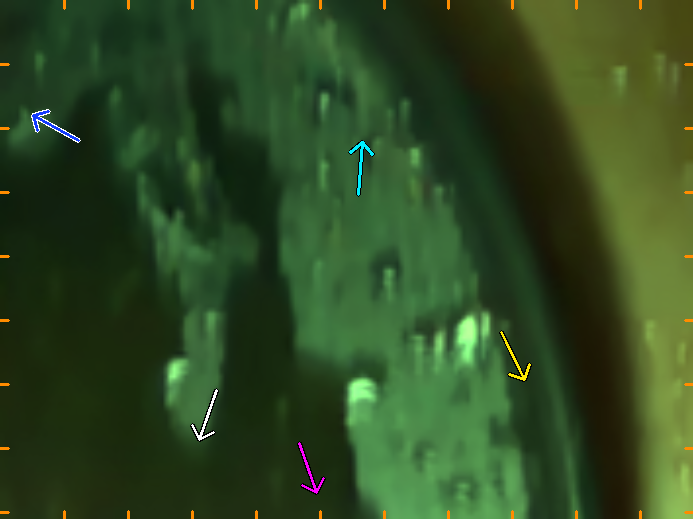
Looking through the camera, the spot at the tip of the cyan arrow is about 22cm away.
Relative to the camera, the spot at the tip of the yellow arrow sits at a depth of 21cm.
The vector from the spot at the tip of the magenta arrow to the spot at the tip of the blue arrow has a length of 10cm.
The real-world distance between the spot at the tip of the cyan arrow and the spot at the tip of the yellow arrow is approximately 5cm.
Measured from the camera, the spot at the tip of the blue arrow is 25cm away.
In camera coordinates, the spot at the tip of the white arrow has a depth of 23cm.
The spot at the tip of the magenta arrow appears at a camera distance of 22cm.
